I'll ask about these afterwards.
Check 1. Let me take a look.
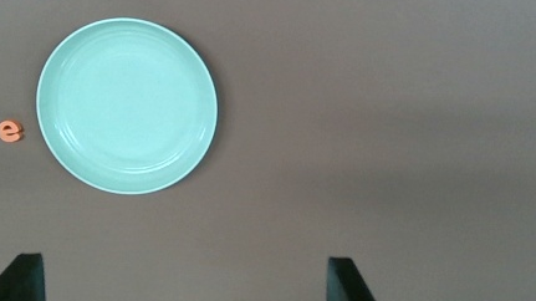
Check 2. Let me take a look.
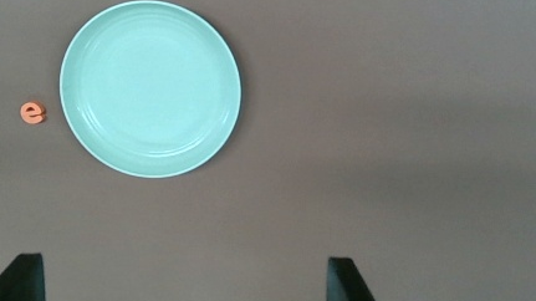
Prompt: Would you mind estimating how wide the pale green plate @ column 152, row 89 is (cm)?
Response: 19.9 centimetres.

